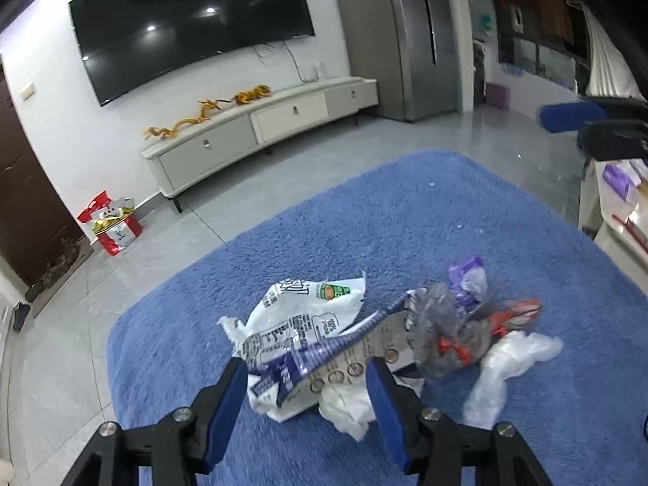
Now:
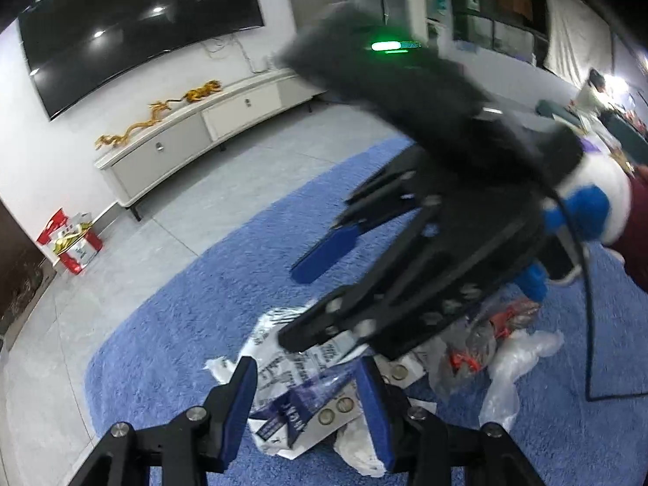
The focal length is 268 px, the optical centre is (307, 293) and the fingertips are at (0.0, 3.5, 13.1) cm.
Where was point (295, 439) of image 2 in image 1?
[283, 398]
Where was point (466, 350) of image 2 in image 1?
[457, 338]
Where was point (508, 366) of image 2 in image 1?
[500, 362]
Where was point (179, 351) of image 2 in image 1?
[200, 316]
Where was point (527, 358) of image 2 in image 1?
[522, 358]
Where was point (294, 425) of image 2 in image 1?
[285, 385]
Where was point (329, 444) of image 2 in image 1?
[315, 410]
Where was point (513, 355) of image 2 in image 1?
[508, 354]
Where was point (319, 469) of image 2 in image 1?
[303, 434]
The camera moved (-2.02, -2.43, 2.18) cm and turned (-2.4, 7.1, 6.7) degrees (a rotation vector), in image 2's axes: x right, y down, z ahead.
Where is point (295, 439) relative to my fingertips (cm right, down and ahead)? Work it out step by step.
Same point in image 1: (283, 398)
Lens distortion: too large to triangulate
Depth: about 12.9 cm
Right of the camera: about -0.7 cm
Down from the camera: about 7.9 cm
Offset = (right, down, depth) - fingertips = (-0.7, 7.9, 12.9) - (0.0, 3.5, 13.1) = (-0.7, 4.4, -0.2) cm
Between the fingers? no
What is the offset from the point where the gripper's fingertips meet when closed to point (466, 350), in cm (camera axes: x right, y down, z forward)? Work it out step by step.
Same point in image 1: (457, 338)
Lens distortion: too large to triangulate
Depth: about 15.0 cm
Right of the camera: about 10.4 cm
Down from the camera: about 3.7 cm
Offset = (right, down, depth) - fingertips = (10.4, 3.7, 15.0) - (0.0, 3.5, 13.1) = (10.4, 0.2, 1.9) cm
Between the fingers? no
